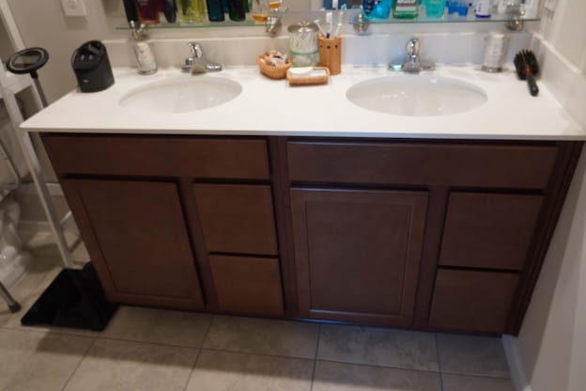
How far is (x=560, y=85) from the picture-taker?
45.4 inches

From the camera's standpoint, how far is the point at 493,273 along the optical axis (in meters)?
1.27

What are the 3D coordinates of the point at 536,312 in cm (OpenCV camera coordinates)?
(68, 33, 126)

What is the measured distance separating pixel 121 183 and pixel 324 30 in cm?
80

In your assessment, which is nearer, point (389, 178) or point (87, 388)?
point (389, 178)

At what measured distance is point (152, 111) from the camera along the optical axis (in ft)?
4.91

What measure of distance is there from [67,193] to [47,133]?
20cm

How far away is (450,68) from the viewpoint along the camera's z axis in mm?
1422

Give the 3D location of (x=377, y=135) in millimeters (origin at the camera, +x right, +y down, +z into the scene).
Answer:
(203, -144, 1086)

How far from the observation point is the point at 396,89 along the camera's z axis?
142 cm

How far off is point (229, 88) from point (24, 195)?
4.00 feet

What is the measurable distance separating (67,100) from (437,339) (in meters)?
1.43

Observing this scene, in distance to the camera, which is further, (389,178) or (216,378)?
(216,378)

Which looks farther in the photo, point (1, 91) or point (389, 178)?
point (1, 91)

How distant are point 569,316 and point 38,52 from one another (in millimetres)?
1650

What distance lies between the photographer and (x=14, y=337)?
164 centimetres

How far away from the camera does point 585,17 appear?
1058mm

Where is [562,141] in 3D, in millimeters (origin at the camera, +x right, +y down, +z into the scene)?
(622, -124, 1038)

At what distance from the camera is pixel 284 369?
1.47 metres

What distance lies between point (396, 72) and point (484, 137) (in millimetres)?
465

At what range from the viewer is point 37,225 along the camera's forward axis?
2.13m
